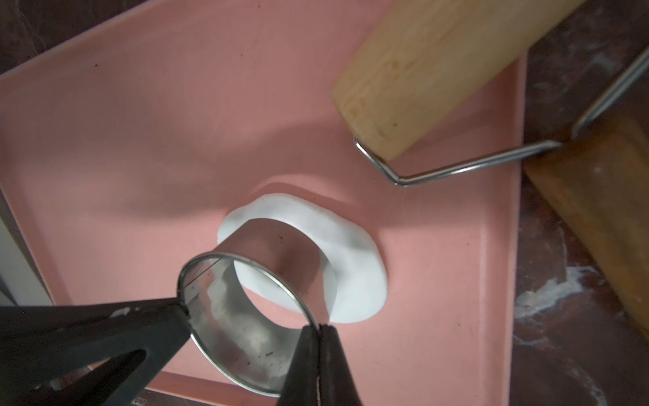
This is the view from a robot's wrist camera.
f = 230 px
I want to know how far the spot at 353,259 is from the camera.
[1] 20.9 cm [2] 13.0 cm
[2] 13.0 cm
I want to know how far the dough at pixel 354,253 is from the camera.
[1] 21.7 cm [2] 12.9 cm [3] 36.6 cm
[2] 12.9 cm
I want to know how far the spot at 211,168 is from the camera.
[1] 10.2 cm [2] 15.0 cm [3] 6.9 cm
[2] 15.0 cm
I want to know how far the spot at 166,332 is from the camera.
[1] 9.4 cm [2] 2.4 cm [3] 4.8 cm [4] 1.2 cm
[1] 9.4 cm
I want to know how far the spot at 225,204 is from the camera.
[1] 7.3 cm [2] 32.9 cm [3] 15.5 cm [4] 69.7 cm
[3] 15.5 cm
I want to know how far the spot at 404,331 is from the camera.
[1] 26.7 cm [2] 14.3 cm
[2] 14.3 cm
